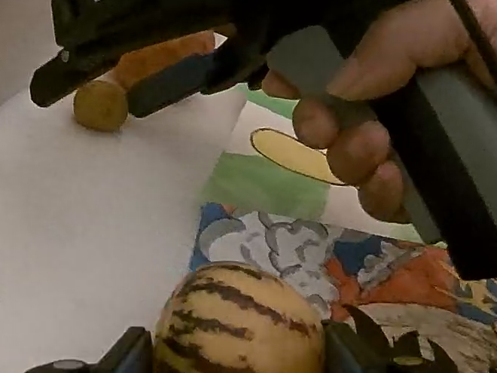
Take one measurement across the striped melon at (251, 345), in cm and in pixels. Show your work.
True span ≈ 4.2 cm
Opposite edges: (154, 345), (323, 345)
Apparent span = 323 − 154 = 169 px
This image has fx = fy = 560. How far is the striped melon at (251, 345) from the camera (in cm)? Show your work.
Distance = focal length × true span / apparent span = 560 × 4.2 / 169 = 13.9 cm
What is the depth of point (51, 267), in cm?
20.0
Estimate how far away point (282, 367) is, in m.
0.127
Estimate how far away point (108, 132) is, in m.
0.288
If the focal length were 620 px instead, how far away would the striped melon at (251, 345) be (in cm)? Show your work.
Distance = focal length × true span / apparent span = 620 × 4.2 / 169 = 15.4 cm
